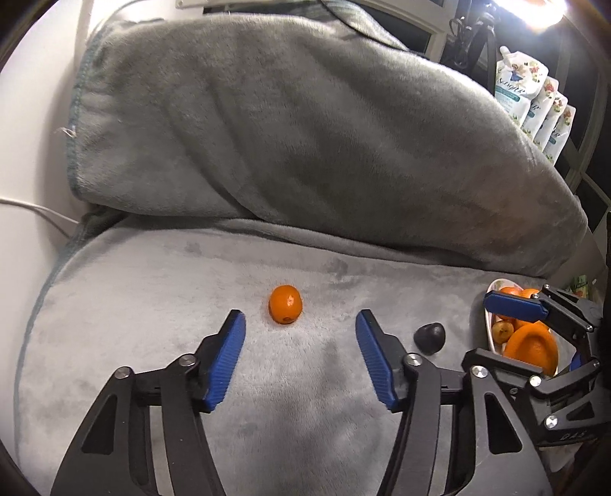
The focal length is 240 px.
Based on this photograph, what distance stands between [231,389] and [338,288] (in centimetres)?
11.8

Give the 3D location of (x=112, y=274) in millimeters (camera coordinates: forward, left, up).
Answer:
(151, 160, -17)

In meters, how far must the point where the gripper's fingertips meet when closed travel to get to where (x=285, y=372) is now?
0.05

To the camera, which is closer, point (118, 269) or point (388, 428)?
point (388, 428)

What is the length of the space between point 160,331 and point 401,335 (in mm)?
189

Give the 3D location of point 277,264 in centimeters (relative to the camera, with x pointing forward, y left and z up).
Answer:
(20.3, 2.0, -0.9)

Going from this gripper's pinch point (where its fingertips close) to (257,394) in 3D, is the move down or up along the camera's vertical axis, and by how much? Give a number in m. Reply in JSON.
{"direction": "down", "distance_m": 0.054}

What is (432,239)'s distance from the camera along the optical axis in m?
0.23

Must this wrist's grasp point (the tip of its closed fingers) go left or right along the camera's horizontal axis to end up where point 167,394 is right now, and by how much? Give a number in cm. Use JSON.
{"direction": "left", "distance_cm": 4.3}

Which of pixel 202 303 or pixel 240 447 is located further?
pixel 202 303

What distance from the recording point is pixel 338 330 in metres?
0.17

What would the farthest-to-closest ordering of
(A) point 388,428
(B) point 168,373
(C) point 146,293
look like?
(C) point 146,293 > (A) point 388,428 > (B) point 168,373

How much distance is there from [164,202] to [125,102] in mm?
98

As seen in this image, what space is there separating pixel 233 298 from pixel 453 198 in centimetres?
21.0

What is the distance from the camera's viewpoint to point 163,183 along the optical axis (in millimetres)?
170

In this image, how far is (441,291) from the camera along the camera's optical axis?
0.22 metres

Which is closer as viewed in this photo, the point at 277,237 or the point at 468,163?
the point at 468,163

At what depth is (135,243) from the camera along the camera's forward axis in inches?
6.99

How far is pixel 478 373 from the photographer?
0.198ft

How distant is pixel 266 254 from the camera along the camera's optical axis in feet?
0.68

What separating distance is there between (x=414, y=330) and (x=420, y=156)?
147 millimetres

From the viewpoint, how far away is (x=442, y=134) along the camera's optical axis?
0.14 m

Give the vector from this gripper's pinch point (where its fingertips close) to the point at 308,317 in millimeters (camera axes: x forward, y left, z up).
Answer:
(43, -6, -14)

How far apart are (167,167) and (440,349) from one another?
0.28 m

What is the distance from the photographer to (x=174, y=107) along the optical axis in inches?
5.37

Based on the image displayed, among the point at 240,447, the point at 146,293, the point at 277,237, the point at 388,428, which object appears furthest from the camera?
the point at 277,237

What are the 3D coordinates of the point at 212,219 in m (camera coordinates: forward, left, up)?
(0.212, 0.085, 0.033)
